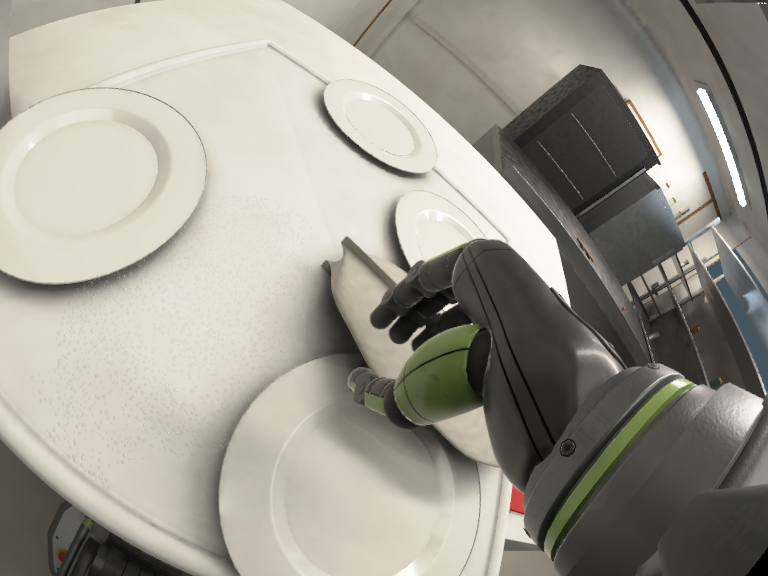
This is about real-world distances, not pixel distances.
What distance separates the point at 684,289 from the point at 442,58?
4.31m

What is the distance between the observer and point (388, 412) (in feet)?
0.41

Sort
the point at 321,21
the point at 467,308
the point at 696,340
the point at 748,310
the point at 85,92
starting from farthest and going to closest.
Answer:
the point at 696,340 → the point at 748,310 → the point at 321,21 → the point at 85,92 → the point at 467,308

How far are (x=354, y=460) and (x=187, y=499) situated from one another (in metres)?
0.15

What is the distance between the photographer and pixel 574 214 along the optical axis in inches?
105.05

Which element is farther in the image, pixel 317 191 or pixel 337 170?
pixel 337 170

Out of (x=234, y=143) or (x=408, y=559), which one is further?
(x=234, y=143)

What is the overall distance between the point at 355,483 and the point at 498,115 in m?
4.02

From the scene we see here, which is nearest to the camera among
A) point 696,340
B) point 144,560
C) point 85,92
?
point 85,92

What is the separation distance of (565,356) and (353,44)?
3.34 metres

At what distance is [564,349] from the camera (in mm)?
71

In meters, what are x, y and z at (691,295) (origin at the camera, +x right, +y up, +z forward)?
(3.798, -0.093, 2.726)

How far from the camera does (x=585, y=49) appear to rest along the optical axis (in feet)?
7.89

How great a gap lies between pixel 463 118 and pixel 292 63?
3482 millimetres

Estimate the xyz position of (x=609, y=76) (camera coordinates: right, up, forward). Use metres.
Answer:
(2.561, 2.402, 2.493)

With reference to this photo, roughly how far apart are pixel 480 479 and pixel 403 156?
0.56m

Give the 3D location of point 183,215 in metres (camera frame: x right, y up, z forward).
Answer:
(-0.188, 0.068, 0.259)

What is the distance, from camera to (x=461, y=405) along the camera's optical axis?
0.326 feet

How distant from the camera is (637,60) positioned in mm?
2210

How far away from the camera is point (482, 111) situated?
3332 millimetres

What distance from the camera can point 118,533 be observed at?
0.394ft

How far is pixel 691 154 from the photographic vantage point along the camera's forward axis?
8.447ft

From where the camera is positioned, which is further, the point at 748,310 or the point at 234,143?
the point at 748,310
